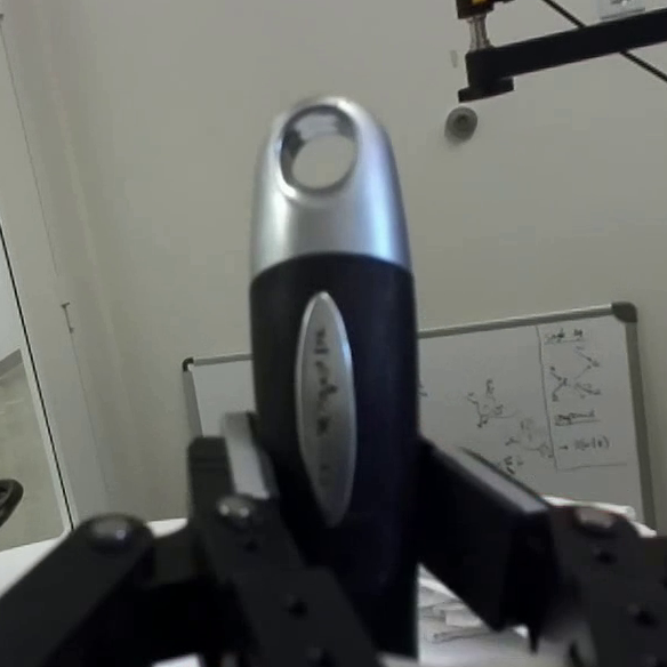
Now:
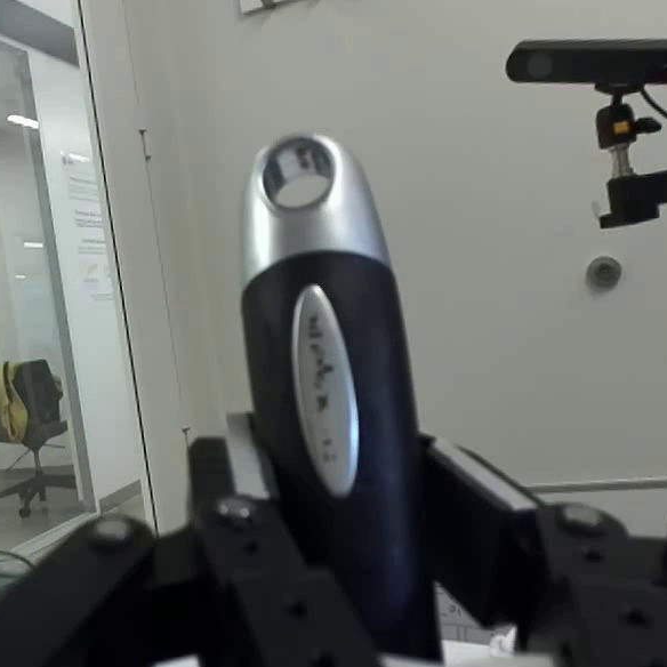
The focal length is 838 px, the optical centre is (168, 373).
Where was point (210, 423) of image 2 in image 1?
[90, 295]
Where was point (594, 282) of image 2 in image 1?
[452, 133]
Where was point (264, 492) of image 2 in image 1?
on the gripper
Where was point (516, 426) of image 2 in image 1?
hidden
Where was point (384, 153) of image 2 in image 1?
[248, 3]
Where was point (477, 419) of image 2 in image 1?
hidden
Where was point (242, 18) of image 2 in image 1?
out of view
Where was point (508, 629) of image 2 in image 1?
on the gripper
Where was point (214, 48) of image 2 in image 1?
out of view
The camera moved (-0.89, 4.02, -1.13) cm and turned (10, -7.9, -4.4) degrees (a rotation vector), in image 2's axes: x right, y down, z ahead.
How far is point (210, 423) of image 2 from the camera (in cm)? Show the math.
Match in image 1: (90, 295)
Lens distortion: small
With the camera's turn undone = (90, 295) rotated by (-10, 7.9, 4.4) degrees = (207, 440)
Disparity in y = 440 - 423 = 17 px
Pixels from centre = 440 - 373 = 67 px
Depth = (focal length × move down - pixels from centre × move ahead) / disparity = (838 × 4.02 - 67 × (-1.13)) / 17 = (3368.76 - (-75.71)) / 17 = 3444.47 / 17 = 202.6 cm
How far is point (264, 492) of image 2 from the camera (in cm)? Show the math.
Match in image 1: it moves with the camera, so can't triangulate
Depth ≈ 13.6 cm
